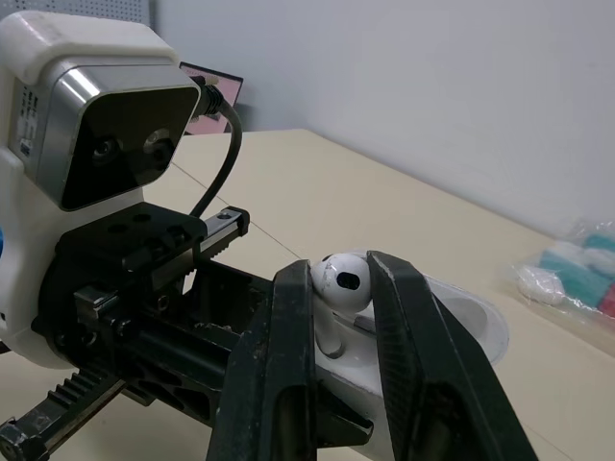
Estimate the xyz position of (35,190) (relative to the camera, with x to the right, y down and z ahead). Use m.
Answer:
(-0.077, -0.012, 0.105)

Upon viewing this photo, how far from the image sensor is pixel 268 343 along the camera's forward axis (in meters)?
0.066

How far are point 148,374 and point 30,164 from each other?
65 mm

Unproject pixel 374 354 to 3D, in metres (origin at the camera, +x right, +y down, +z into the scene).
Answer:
(0.016, 0.030, 0.093)

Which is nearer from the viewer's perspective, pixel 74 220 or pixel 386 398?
pixel 386 398

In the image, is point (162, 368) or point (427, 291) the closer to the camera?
point (427, 291)

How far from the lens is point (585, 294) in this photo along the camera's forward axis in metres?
0.400

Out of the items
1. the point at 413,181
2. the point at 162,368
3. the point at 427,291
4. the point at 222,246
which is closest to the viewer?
the point at 427,291

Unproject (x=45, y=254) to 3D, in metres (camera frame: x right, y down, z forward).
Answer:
(-0.083, 0.007, 0.117)

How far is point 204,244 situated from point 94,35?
0.074 m

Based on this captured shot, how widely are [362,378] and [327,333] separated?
0.043 feet

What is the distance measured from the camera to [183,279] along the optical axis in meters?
0.136

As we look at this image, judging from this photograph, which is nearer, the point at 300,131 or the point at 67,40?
the point at 67,40

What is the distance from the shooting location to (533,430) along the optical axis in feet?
0.890

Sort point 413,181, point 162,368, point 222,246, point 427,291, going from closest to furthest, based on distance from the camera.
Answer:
point 427,291
point 162,368
point 222,246
point 413,181

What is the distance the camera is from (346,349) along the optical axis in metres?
0.094

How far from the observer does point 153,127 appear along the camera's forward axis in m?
0.107

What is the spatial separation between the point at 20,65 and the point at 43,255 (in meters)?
0.059

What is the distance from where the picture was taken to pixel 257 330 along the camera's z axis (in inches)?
2.75

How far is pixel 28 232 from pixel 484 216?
605 millimetres

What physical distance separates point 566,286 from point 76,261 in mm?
462

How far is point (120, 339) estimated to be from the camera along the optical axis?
10.6 cm

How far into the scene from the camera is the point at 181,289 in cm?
13.8
